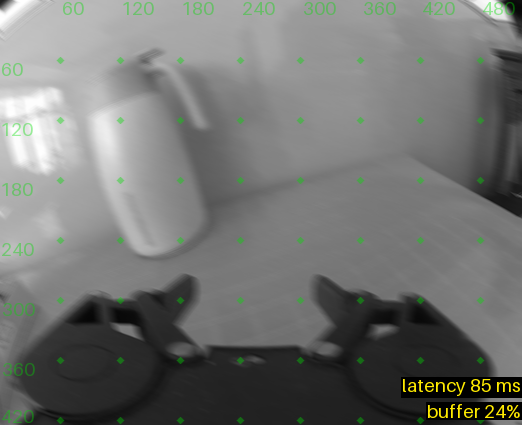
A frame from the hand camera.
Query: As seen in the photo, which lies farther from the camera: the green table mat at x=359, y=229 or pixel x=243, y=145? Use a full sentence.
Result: Comparing how far the green table mat at x=359, y=229 and pixel x=243, y=145 are from the camera, the farther is pixel x=243, y=145.
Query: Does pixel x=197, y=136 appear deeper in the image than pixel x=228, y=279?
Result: yes
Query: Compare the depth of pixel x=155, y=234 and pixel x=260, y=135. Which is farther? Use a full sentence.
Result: Of the two, pixel x=155, y=234 and pixel x=260, y=135, the farther is pixel x=260, y=135.
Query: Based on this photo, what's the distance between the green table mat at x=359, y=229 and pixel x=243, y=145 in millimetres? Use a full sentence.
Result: The green table mat at x=359, y=229 and pixel x=243, y=145 sit about 236 mm from each other.
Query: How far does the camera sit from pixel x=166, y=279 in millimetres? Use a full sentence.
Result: In this image, the depth of pixel x=166, y=279 is roughly 276 mm.
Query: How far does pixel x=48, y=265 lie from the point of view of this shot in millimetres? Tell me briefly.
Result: Pixel x=48, y=265 lies at roughly 361 mm from the camera.
